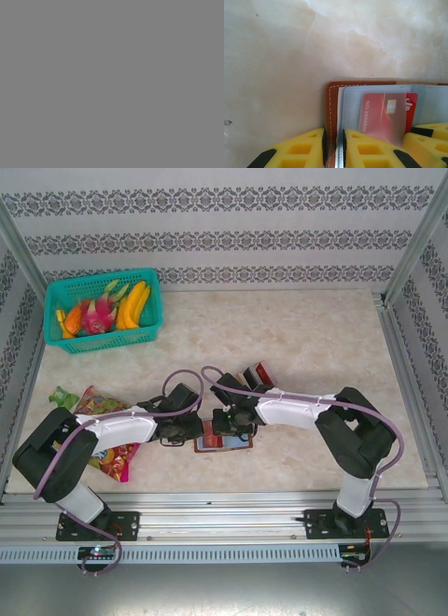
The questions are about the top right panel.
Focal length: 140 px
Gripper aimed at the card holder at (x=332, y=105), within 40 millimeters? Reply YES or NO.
YES
